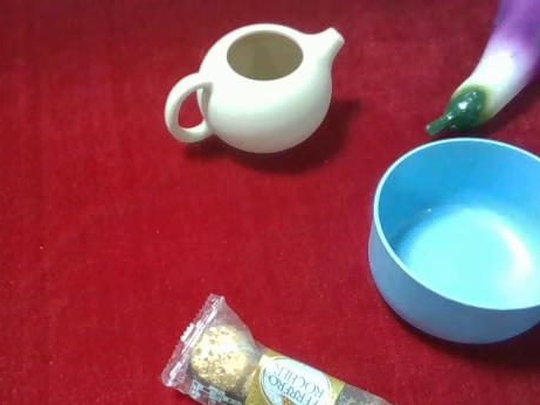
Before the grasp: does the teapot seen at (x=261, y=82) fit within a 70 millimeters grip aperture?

No.

